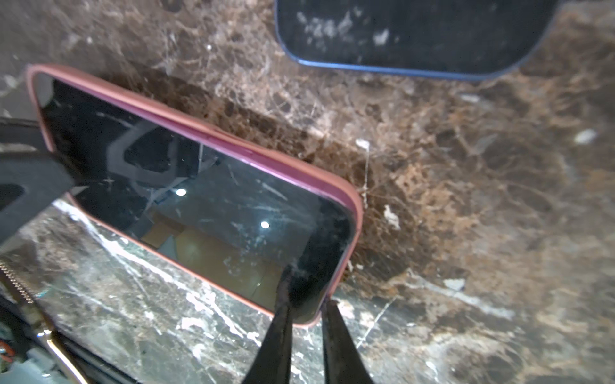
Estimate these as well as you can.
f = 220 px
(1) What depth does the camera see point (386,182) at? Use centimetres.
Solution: 7.9
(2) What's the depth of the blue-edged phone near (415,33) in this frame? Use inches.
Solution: 2.2
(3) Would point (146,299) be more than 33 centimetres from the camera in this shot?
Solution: no
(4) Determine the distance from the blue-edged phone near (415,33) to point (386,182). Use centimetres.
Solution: 4.3
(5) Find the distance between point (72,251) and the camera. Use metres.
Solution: 0.157
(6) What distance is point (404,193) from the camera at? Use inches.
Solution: 3.1
